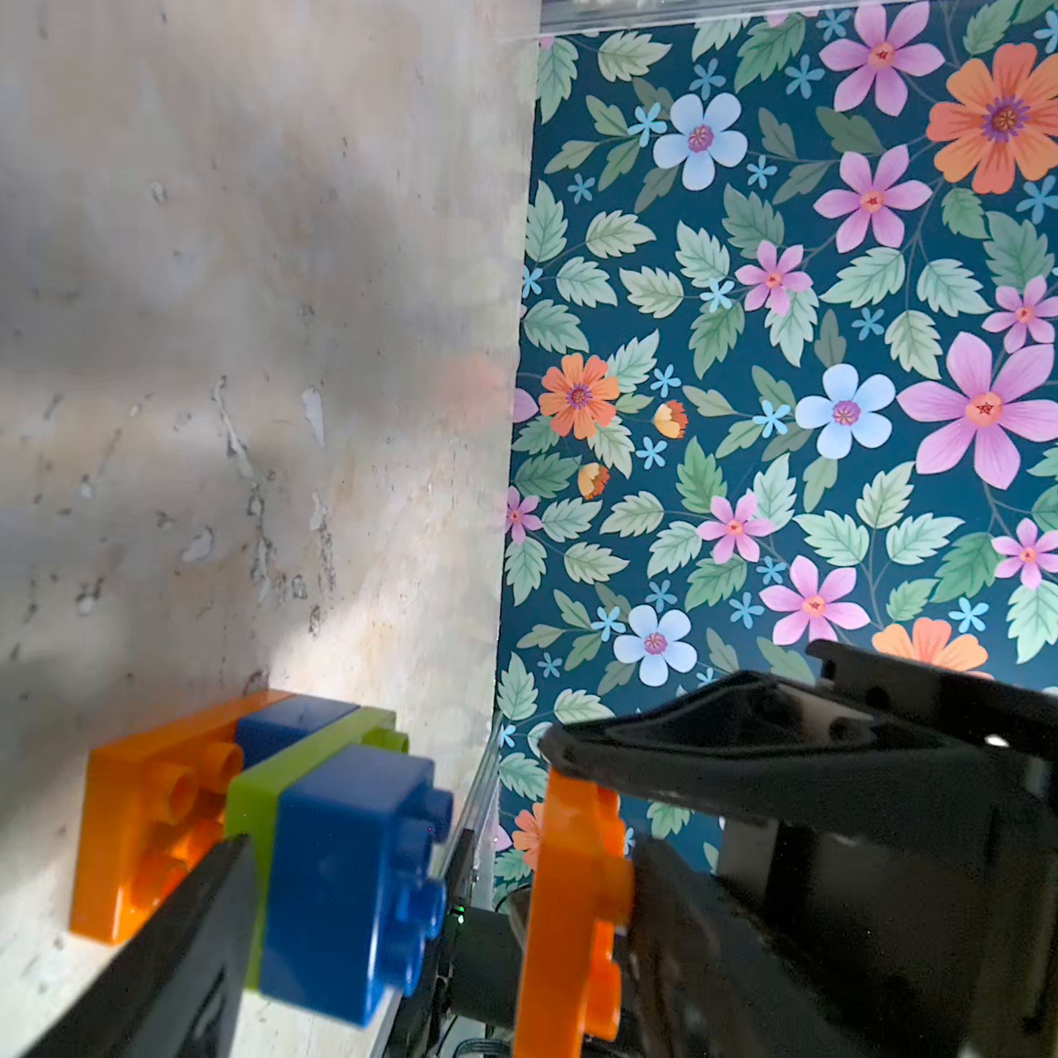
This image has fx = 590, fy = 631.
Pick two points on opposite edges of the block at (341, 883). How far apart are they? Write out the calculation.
Real span ≈ 2.9 cm
Edge pixels: (272, 875), (445, 895)
Span in the image = √((445 − 272)² + (895 − 875)²) = 174 px
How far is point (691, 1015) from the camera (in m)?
0.08
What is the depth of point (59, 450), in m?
0.10
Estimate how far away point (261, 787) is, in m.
0.09
